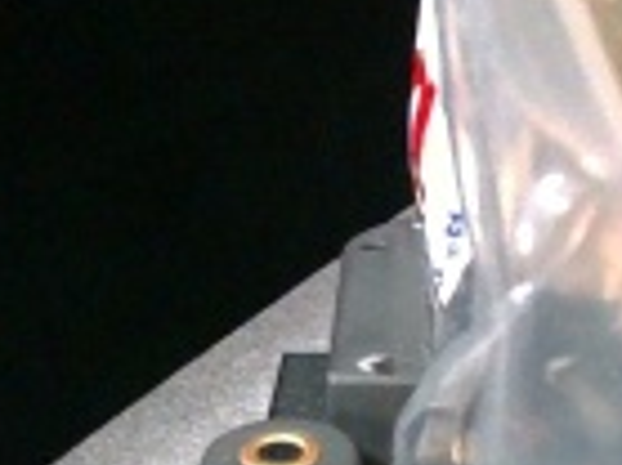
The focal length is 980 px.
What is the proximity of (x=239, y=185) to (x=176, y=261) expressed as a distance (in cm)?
11.3

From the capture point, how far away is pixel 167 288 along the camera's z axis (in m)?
1.13

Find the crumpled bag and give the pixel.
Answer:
(575, 342)

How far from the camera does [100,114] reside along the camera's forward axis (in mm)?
993

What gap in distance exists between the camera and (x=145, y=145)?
1038 mm

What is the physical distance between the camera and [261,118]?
1.13 meters

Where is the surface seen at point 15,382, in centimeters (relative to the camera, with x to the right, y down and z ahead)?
(-30.3, 15.5, 104.2)

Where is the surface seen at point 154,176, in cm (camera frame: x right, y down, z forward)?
(-16.4, -6.0, 106.2)

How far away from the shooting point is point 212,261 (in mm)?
1157

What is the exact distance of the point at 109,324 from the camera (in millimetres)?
1094

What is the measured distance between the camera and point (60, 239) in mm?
1013

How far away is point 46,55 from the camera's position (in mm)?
936
